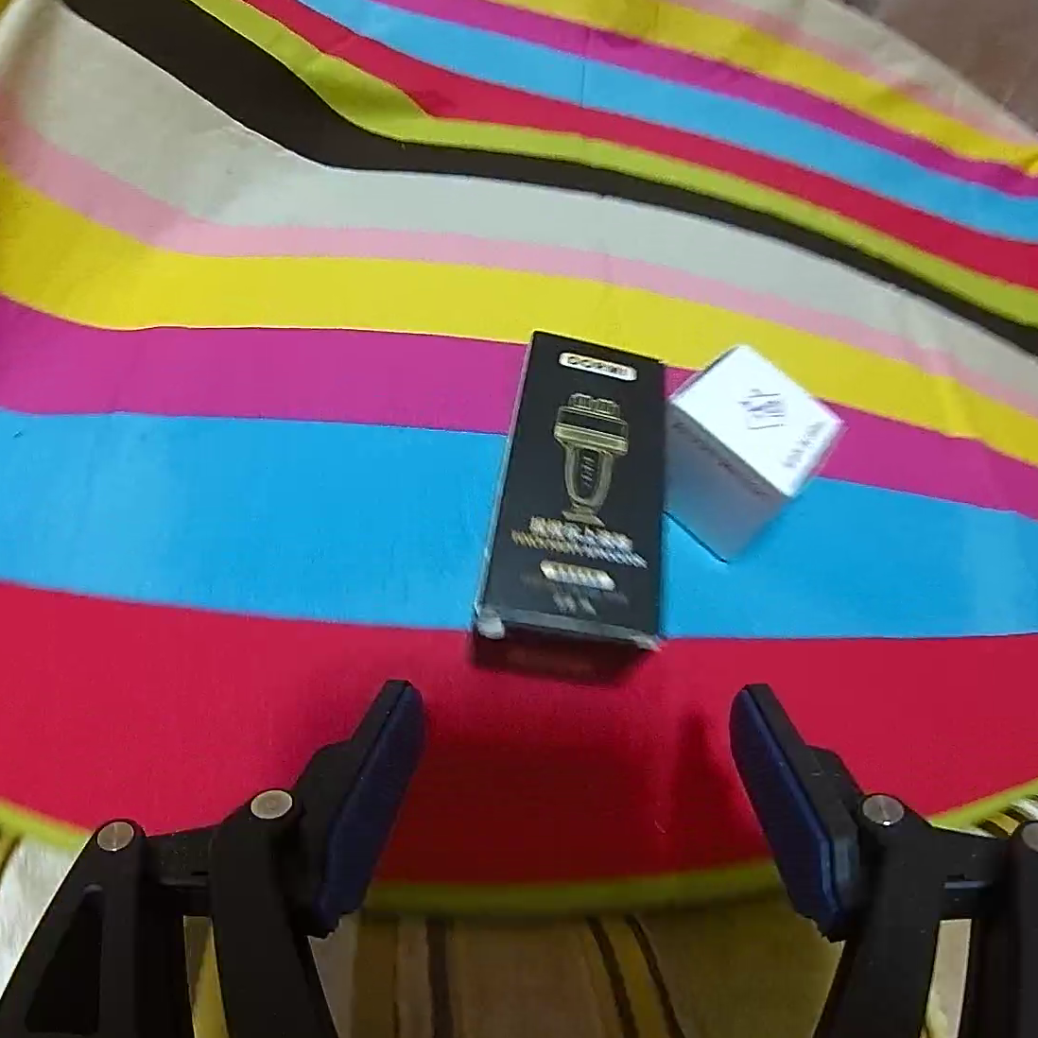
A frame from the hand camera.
Okay, the black box at 576,542 versus the white cube box at 750,435: which one's closer to the camera? -> the black box
would the black box at 576,542 be more than 0.6 inches across -> yes
How far is the white cube box at 750,435 away from the striped cloth at 261,192 (inches)? Roughly is fine. -> 10 inches
What's the z-distance of the striped cloth at 261,192 from the camera (inches)? Roughly is fine. -> 8 inches
